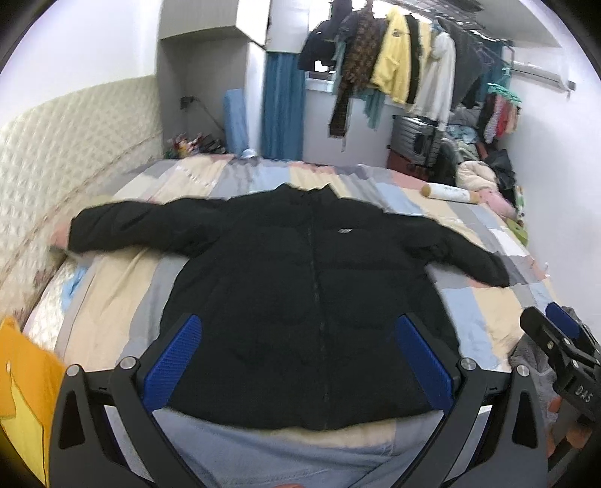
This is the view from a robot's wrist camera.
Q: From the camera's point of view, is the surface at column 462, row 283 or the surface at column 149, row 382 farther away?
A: the surface at column 462, row 283
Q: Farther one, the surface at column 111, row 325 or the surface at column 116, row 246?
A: the surface at column 116, row 246
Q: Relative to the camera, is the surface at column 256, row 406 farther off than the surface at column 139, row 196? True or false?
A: false
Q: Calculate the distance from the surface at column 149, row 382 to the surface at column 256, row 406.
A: 26.1 cm
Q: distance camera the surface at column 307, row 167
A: 100.4 cm
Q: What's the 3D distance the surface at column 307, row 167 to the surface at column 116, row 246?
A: 82.7 cm
